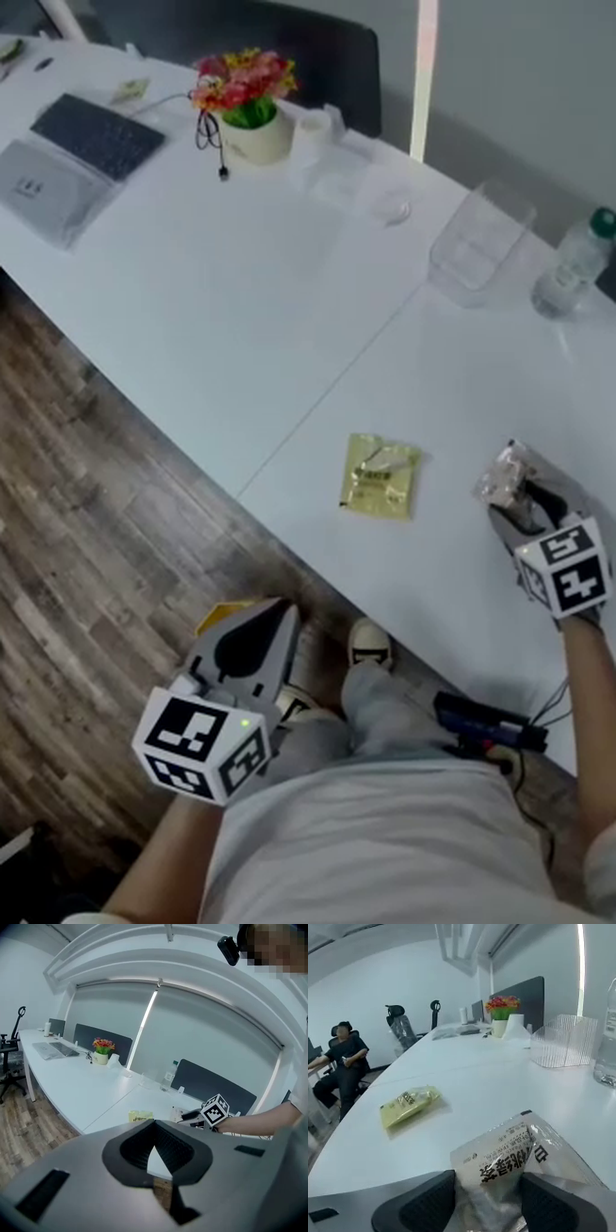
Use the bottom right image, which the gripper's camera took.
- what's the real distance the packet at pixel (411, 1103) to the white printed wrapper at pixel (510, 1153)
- approx. 159 millimeters
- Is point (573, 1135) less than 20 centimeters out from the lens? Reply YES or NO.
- YES
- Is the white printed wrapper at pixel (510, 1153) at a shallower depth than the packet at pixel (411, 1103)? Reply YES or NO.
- YES
